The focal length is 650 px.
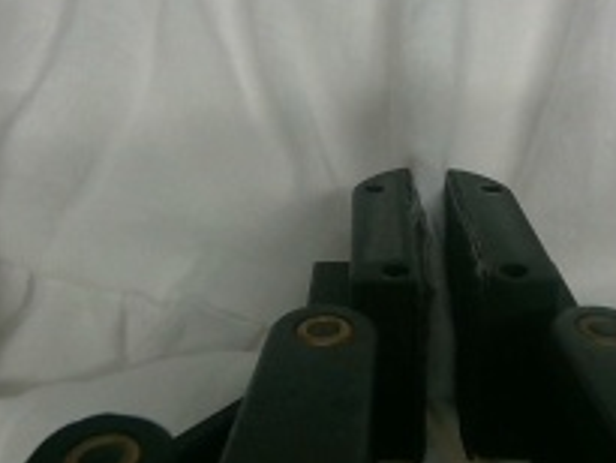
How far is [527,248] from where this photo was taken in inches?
3.23

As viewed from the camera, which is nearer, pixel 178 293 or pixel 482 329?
pixel 482 329

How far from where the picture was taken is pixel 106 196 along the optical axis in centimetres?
13.4

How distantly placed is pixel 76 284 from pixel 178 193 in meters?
0.026

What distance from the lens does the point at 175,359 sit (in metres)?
0.119

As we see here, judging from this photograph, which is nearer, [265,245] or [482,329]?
[482,329]

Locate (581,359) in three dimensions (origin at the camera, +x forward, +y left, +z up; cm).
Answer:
(6.6, -2.8, -1.3)

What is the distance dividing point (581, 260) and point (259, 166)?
0.066 metres

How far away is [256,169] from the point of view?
13.3 cm

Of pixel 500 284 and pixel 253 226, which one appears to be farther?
pixel 253 226

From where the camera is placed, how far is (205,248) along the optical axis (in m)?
0.130

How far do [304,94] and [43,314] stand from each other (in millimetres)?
66

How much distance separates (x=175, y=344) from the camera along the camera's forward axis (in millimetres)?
124

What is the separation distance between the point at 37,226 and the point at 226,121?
1.68 inches

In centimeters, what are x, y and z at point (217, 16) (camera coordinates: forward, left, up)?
(13.9, 1.9, 4.6)

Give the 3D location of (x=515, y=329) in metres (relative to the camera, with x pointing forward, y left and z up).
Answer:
(0.077, -0.025, -0.012)

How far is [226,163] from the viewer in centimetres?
13.4

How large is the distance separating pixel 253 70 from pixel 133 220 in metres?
0.039

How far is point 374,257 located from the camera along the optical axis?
0.085 metres

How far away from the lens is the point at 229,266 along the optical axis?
0.421 ft

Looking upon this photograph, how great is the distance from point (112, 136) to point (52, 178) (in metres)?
0.014
